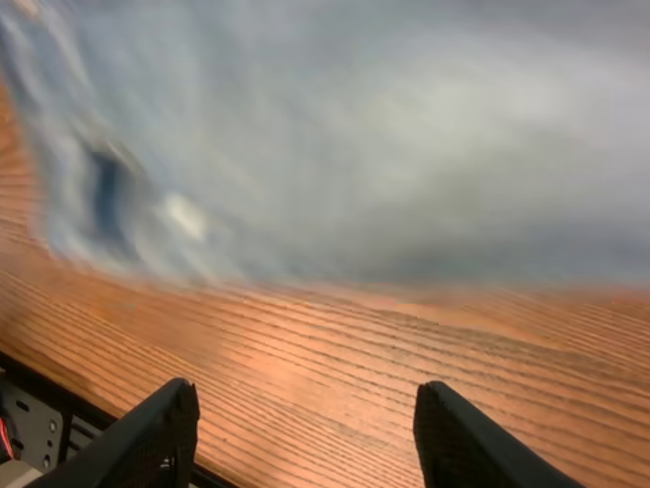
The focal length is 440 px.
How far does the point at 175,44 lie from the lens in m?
0.303

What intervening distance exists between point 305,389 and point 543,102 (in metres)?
0.237

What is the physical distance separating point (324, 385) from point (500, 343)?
0.121 metres

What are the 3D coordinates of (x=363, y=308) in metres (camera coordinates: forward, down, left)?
(0.294, 0.043, -0.025)

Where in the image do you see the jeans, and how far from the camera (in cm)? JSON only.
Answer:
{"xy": [390, 136], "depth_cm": 27.1}

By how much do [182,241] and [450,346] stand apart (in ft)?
0.667

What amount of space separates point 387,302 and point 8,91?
357 mm

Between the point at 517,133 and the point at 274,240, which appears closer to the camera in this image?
the point at 517,133

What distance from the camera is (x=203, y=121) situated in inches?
12.05

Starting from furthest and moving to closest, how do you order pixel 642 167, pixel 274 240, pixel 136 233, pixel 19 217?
pixel 19 217 → pixel 136 233 → pixel 274 240 → pixel 642 167

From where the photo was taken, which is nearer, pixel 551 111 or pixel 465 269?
pixel 551 111

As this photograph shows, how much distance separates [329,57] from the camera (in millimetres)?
274

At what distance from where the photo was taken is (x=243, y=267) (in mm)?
316

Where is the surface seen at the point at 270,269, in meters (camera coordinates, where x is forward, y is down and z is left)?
(0.309, 0.018, 0.039)

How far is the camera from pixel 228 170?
30.7 cm

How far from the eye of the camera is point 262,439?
13.20 inches

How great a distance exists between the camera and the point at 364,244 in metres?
0.286

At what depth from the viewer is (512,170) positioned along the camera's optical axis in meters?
0.254
